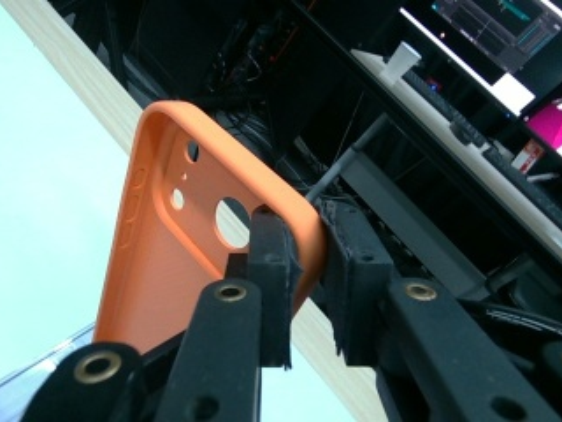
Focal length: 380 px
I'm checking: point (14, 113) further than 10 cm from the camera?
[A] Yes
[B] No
A
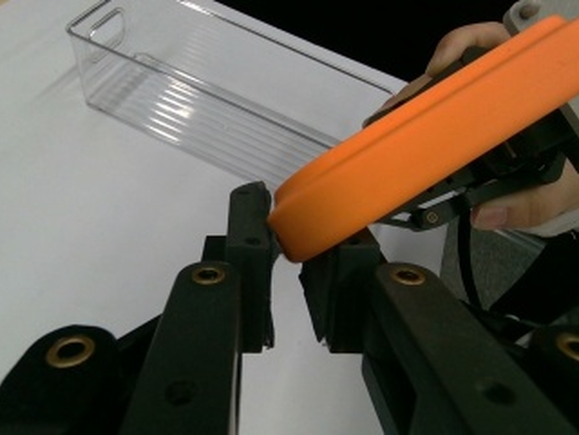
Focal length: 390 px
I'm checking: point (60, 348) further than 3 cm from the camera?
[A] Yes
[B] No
A
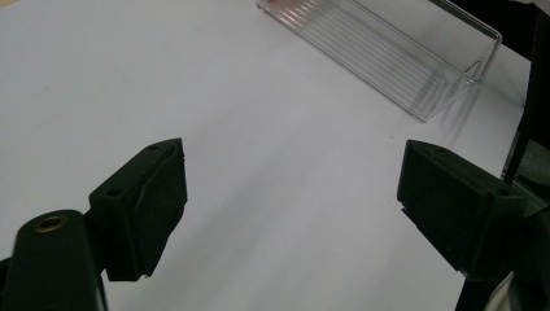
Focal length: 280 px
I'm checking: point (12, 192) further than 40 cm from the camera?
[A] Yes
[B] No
B
